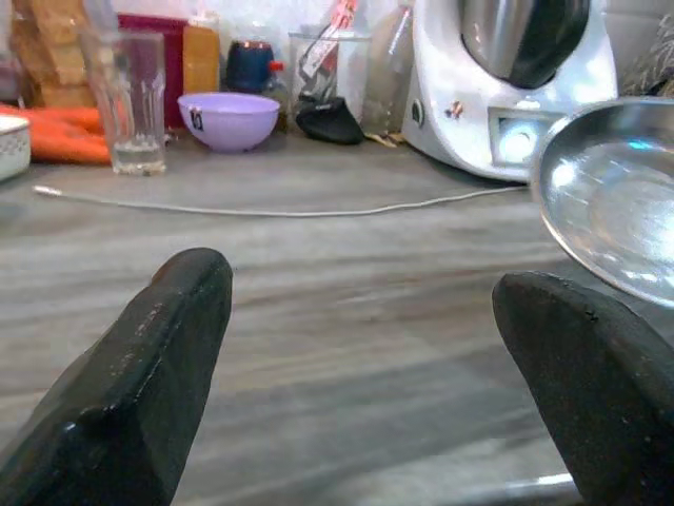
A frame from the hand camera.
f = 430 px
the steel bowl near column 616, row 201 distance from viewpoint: 0.258 m
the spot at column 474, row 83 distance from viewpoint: 0.556 m
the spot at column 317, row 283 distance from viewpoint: 0.307 m
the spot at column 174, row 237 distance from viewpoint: 0.345 m
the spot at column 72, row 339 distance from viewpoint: 0.233 m
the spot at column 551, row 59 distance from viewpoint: 0.536 m
